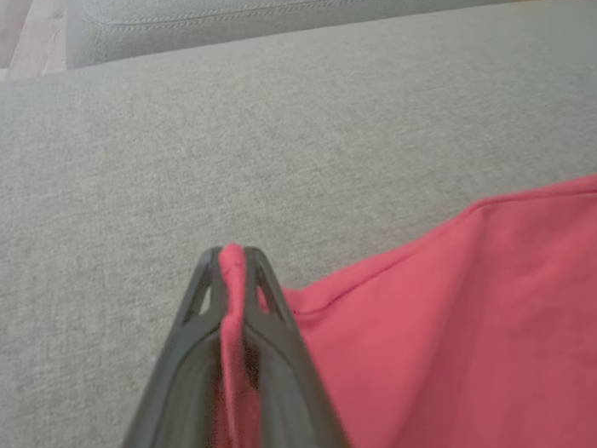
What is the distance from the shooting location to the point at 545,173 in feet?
0.620

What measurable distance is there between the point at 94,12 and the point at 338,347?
0.455m

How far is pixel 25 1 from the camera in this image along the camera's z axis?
122.7cm

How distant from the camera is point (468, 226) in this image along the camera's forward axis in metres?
0.152

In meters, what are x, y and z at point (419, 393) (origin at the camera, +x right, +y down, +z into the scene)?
(0.030, 0.043, 0.117)

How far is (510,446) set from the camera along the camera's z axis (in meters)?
0.114

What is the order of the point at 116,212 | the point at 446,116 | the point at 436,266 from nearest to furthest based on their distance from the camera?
1. the point at 436,266
2. the point at 116,212
3. the point at 446,116

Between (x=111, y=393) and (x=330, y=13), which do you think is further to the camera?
(x=330, y=13)

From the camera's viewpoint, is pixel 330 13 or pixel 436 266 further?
pixel 330 13

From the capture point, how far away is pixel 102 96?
9.00 inches

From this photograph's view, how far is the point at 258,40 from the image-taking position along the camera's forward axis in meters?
0.279

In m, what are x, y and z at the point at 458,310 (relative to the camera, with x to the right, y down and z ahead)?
(0.046, 0.025, 0.134)

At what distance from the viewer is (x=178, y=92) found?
231 mm

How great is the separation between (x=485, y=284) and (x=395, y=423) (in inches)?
2.15

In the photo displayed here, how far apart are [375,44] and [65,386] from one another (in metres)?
0.260

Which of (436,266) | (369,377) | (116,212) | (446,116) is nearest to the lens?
(369,377)

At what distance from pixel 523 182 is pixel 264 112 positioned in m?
0.120

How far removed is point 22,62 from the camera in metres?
0.970

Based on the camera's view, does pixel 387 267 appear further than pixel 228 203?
No

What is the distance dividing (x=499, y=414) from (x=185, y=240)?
0.109 metres

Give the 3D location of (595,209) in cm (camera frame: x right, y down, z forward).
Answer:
(10.6, -0.6, 16.6)

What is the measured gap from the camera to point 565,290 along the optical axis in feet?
0.468

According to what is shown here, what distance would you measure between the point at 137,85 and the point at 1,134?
8.2 cm
